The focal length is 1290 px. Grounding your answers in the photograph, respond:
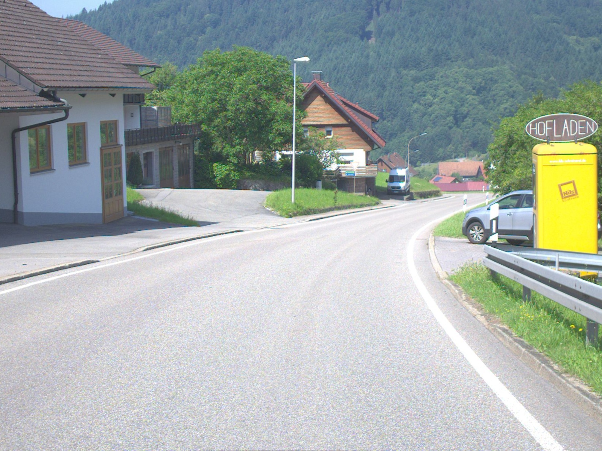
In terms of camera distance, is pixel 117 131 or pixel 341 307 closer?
pixel 341 307

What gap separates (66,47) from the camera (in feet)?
151

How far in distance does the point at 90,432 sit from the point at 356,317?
26.3 ft

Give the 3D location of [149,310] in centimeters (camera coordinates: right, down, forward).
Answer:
(-197, 110, 1671)

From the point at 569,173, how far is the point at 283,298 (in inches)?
239

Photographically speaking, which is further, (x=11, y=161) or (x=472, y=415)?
(x=11, y=161)

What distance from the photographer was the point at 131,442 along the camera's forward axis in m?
8.02

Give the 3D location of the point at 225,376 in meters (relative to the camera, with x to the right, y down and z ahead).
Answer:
(-0.64, 1.26, 10.84)

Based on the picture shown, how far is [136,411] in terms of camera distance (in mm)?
9134

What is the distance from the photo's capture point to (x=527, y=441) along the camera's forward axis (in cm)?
821

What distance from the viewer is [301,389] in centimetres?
1026

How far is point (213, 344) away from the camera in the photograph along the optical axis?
42.9 ft

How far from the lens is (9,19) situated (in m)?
44.1

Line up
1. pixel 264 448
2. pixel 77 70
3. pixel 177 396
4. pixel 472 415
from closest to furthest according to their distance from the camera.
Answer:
pixel 264 448 < pixel 472 415 < pixel 177 396 < pixel 77 70

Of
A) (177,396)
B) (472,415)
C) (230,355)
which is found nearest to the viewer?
(472,415)

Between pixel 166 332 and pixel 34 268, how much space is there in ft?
33.3

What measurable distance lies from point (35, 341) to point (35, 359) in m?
1.50

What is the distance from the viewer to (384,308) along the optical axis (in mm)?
17368

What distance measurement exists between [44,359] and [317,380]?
274 centimetres

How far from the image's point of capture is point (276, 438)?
8.26m

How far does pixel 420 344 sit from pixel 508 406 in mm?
3881

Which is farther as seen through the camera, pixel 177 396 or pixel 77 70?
pixel 77 70

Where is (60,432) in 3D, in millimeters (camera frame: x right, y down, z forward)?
(-1559, 1333, 8337)
